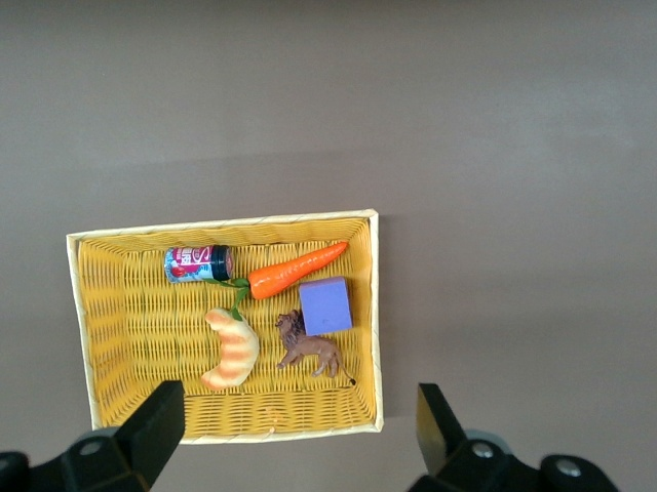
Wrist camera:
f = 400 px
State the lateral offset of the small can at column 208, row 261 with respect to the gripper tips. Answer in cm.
14.3 cm to the left, roughly.

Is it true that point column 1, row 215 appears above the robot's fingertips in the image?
Yep.

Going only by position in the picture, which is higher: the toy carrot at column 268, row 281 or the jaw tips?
The toy carrot at column 268, row 281 is higher in the picture.

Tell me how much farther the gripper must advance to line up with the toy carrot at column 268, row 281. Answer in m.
0.362 m or so.

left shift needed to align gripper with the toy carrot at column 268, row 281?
yep

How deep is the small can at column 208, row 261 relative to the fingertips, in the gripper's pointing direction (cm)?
I'd say 34.9 cm.

